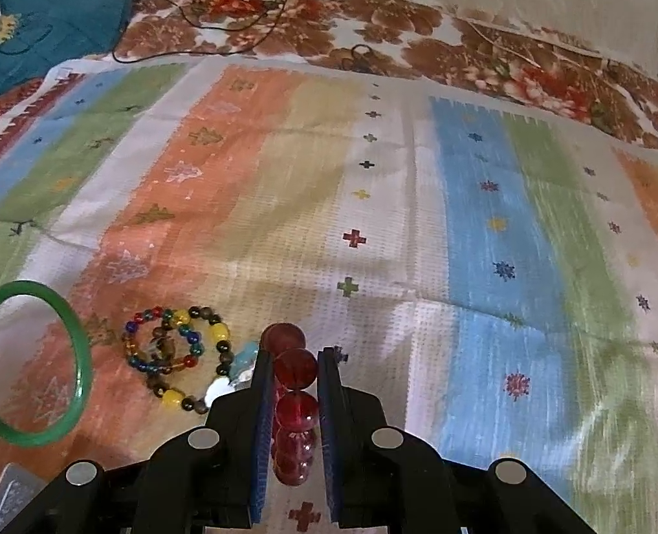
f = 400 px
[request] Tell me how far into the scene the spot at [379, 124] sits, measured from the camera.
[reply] around 47.7cm
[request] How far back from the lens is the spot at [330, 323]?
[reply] around 29.1cm
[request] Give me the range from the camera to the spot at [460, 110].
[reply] around 53.4cm
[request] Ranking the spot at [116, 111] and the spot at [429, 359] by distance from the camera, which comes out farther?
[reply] the spot at [116, 111]
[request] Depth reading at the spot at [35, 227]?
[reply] around 32.4cm
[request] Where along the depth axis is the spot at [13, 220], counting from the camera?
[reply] around 33.0cm
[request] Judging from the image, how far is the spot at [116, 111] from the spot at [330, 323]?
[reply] around 43.6cm
